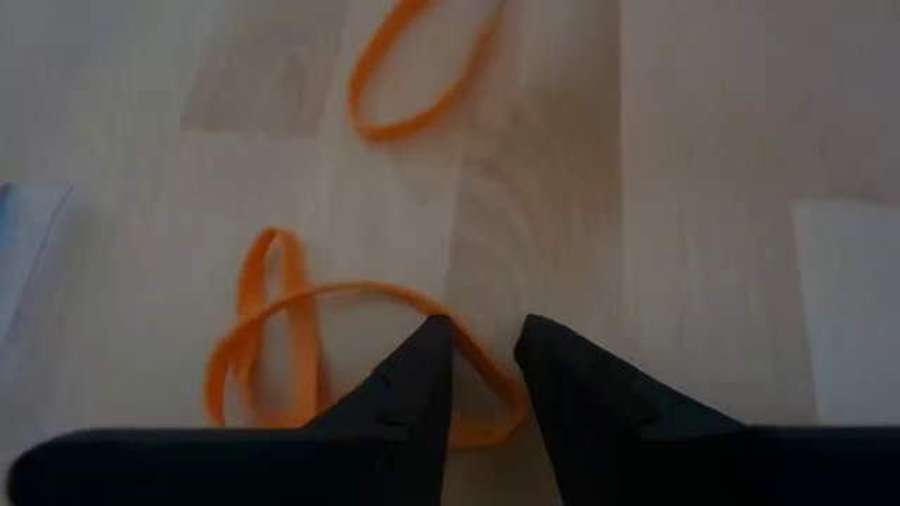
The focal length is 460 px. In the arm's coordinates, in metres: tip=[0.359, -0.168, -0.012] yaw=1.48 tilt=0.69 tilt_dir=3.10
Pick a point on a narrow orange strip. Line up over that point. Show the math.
Narrow orange strip: pixel (235, 352)
Where the gripper would land: (495, 336)
Offset right in the picture ≈ -0.063 m
Offset up in the picture ≈ -0.004 m
Picture right, in the arm's axes = (cos(yaw), sin(yaw)) = (cos(1.48), sin(1.48)) = (0.091, 0.996)
Picture up, in the arm's axes = (-sin(yaw), cos(yaw)) = (-0.996, 0.091)
Move = offset right · picture right + offset up · picture up = -0.063 · (0.091, 0.996) + (-0.004) · (-0.996, 0.091) = (-0.002, -0.063) m
Target = tip + move = (0.359, -0.168) + (-0.002, -0.063) = (0.357, -0.231) m
Distance to move = √((-0.002)² + (-0.063)²) = 0.063 m
Lined up before the move (within 0.02 m)? 0.063 ≥ 0.02, so no
